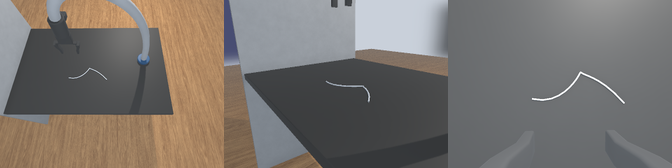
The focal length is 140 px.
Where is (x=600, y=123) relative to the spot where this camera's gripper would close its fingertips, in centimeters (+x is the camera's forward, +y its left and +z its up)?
(29.1, -11.1, -6.3)

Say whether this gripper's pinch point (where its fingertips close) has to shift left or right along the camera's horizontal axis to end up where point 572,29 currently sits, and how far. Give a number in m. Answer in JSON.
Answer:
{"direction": "right", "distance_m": 0.027}

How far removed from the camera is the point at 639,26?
40.7 centimetres

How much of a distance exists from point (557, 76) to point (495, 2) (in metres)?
0.276

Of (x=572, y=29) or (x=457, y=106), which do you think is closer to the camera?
(x=572, y=29)

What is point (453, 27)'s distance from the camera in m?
0.421

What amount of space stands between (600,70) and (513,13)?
299mm

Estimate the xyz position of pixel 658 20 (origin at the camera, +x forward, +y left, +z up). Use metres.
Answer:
(0.404, -0.276, 0.177)

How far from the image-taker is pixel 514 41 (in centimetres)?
41.9

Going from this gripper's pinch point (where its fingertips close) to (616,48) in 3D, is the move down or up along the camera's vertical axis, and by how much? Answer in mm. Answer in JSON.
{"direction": "up", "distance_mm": 159}

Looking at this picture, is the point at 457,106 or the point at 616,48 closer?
the point at 616,48

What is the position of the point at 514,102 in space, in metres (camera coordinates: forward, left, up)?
(0.435, 0.139, -0.056)

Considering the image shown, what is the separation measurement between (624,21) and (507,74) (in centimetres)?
36.8

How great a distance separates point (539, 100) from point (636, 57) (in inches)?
12.14

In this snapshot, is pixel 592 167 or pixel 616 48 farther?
pixel 592 167

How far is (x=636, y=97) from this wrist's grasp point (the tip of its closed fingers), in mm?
355

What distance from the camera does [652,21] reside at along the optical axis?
0.405 m

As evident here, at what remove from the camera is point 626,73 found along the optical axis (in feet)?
1.375

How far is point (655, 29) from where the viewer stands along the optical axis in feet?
1.335

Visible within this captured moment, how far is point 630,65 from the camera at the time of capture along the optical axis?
1.368 ft

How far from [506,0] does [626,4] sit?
337 mm

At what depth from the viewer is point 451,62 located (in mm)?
430

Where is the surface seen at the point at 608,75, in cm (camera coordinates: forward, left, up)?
(42.1, -14.1, 2.6)

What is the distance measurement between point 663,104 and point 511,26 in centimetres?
49.7

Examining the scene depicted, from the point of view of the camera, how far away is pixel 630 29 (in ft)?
1.340
